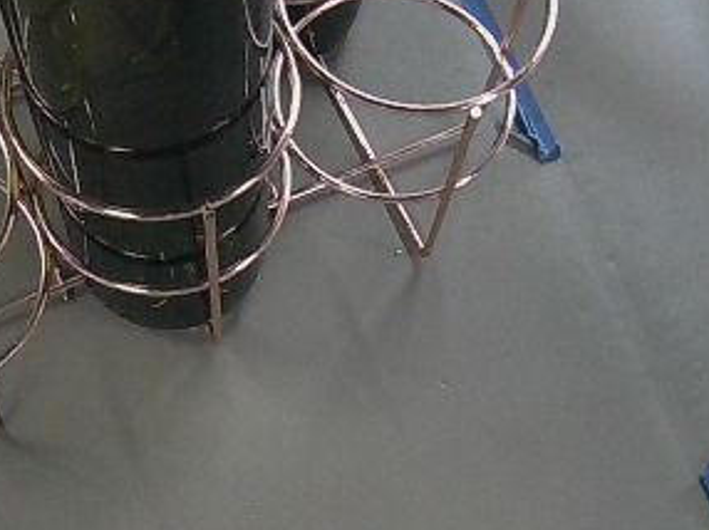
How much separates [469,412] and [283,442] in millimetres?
71

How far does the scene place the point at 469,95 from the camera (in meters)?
0.49

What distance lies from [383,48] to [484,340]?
13.4 centimetres

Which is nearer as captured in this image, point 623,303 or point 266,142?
point 266,142

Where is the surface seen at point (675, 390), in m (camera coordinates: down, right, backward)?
(0.048, 0.122, -0.443)

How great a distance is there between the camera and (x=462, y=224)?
462mm

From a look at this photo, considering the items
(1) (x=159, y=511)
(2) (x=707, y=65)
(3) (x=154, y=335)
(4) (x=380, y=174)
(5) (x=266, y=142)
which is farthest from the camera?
(2) (x=707, y=65)

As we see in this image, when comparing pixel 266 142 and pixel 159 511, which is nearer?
pixel 266 142

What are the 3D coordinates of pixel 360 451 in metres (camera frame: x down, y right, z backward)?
(0.069, 0.002, -0.420)

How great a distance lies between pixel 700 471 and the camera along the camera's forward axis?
43.1 cm

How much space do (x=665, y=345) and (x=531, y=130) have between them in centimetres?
10.3

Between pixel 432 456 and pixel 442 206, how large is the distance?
92 mm

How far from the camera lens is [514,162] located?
1.560ft

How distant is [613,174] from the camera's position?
478 millimetres

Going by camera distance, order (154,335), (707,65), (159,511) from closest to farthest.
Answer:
(159,511), (154,335), (707,65)

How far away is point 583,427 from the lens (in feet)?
1.42

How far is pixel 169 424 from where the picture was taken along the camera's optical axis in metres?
0.42

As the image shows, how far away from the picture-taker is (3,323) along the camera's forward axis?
1.392 feet

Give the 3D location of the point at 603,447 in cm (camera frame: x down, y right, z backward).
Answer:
(6.8, 9.3, -43.1)

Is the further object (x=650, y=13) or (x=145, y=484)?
(x=650, y=13)

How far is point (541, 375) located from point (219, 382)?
0.400 feet

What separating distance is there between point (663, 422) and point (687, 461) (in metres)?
0.02

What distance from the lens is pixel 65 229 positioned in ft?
1.26
